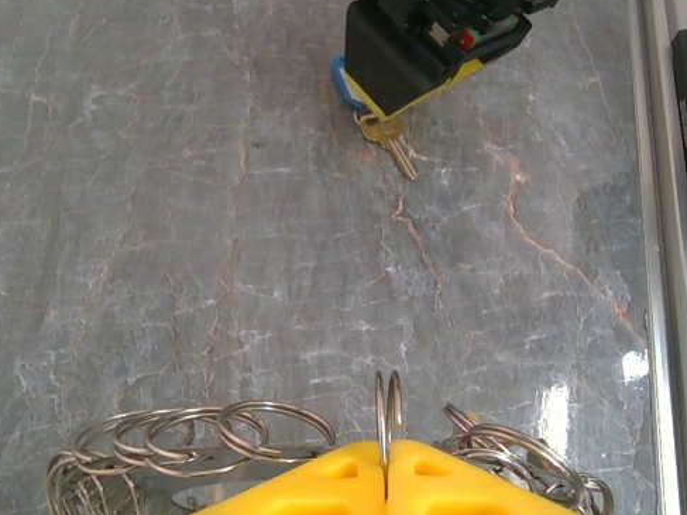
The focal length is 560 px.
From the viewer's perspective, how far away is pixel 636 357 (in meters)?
0.270

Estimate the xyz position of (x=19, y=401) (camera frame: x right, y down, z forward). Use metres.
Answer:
(-0.137, 0.061, 0.241)

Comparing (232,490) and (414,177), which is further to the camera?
(414,177)

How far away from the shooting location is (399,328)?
0.889 ft

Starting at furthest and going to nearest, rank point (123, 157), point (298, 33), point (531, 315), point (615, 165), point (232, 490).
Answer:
point (298, 33), point (615, 165), point (123, 157), point (531, 315), point (232, 490)

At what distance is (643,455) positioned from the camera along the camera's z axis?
0.804 feet

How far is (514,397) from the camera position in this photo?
25.6cm

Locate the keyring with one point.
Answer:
(385, 418)

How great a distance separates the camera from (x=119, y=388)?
0.247 meters

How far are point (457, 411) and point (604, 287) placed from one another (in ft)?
0.383

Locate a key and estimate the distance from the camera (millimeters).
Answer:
[391, 143], 333 millimeters

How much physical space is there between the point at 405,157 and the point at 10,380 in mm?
228

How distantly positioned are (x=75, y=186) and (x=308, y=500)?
0.275 metres

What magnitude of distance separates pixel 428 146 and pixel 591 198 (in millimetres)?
103

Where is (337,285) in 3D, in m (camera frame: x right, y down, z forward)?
(-0.002, 0.014, 0.281)

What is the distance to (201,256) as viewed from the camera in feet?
0.932

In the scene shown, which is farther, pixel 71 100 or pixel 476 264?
pixel 71 100

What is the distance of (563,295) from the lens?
286 millimetres

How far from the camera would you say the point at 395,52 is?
0.271 metres
